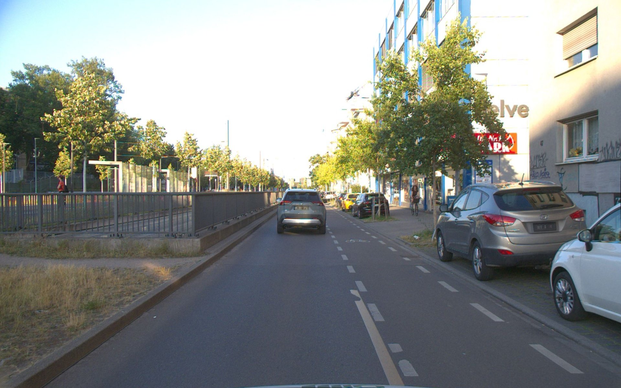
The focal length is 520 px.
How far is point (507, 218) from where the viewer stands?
8671 mm

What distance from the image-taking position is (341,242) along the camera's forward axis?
663 inches

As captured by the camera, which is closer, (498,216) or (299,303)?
(299,303)

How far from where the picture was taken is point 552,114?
17.3 m

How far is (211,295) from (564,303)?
16.3 ft

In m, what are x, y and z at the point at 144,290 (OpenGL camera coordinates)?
(-2.61, -1.45, -7.98)

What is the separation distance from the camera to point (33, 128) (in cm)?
7971

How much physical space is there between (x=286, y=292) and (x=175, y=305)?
5.84 ft

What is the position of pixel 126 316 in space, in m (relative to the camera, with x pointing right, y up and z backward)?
(-2.22, -1.40, -6.12)

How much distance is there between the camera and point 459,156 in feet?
54.2

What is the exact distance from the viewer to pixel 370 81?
16265 mm

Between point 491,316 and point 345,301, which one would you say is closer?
point 491,316

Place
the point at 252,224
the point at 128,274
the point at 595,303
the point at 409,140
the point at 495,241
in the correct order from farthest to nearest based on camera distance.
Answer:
the point at 252,224, the point at 409,140, the point at 128,274, the point at 495,241, the point at 595,303

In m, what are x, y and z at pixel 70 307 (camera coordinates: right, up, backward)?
(-3.02, -1.37, -6.42)

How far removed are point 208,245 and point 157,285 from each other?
4413 millimetres

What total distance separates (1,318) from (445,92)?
513 inches

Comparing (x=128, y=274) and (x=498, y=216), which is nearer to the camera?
(x=498, y=216)

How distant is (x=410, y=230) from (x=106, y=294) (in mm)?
14659

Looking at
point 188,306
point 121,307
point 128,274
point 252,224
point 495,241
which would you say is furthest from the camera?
point 252,224

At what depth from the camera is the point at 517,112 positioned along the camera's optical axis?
86.8 ft

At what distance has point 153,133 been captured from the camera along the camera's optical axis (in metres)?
31.7

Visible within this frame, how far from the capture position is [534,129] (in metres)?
18.7

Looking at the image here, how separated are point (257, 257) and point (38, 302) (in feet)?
20.5
